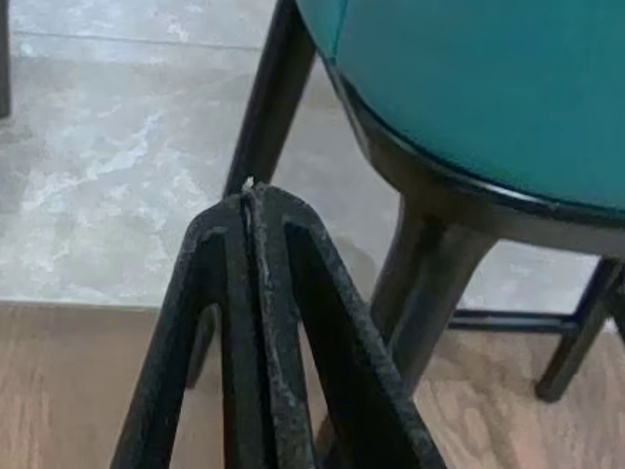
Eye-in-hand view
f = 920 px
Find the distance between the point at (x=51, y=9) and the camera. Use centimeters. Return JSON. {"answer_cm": 147.5}
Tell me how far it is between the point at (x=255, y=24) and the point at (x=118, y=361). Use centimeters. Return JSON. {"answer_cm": 78.5}
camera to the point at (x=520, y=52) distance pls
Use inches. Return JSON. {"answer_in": 12.3}
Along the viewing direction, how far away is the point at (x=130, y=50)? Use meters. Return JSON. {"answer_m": 1.417}
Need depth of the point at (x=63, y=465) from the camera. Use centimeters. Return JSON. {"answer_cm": 83.6}
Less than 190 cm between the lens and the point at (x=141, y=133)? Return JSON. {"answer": true}
